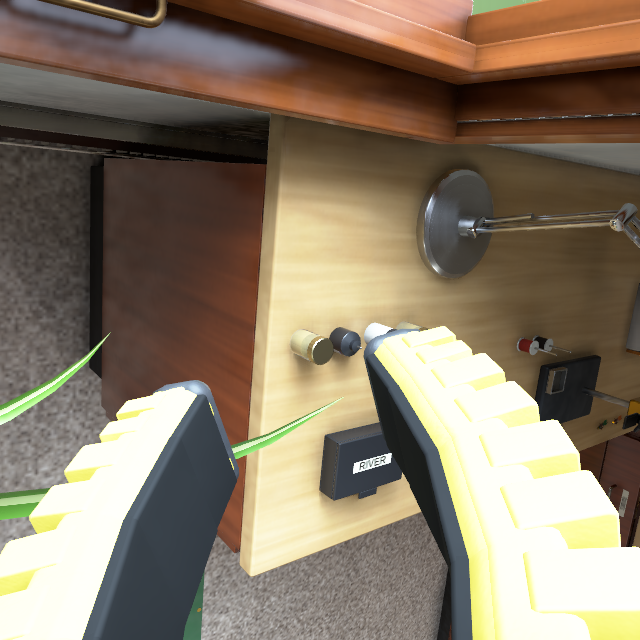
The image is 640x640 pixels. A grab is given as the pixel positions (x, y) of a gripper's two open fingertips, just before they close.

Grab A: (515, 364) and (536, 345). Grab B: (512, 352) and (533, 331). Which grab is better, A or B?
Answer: B

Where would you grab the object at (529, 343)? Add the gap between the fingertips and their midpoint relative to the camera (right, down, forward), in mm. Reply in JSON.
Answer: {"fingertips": [[520, 356], [527, 333]], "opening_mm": 46, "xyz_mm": [388, 48, 1110]}

